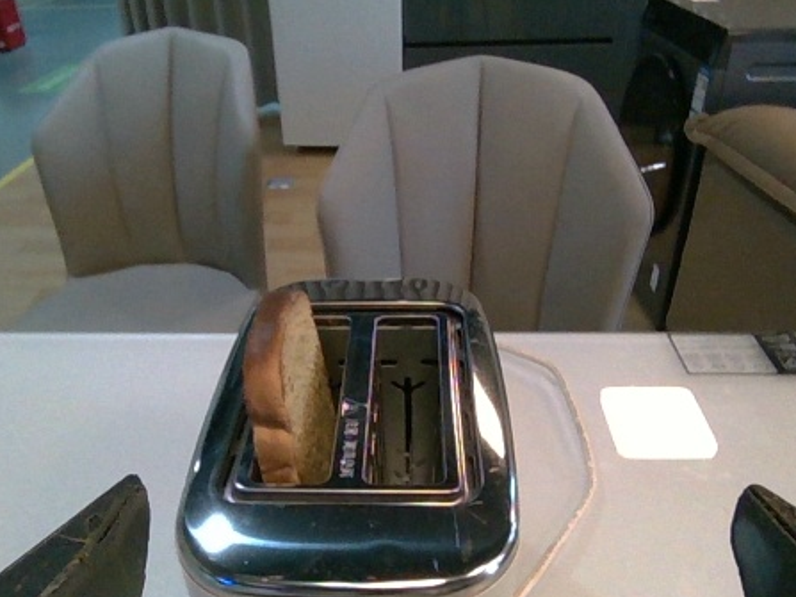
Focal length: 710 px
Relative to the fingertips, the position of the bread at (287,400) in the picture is higher.
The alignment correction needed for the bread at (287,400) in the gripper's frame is 5.2 cm to the left and 11.6 cm down.
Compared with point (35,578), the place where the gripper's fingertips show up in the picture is higher.
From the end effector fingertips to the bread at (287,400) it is 23.3 cm.
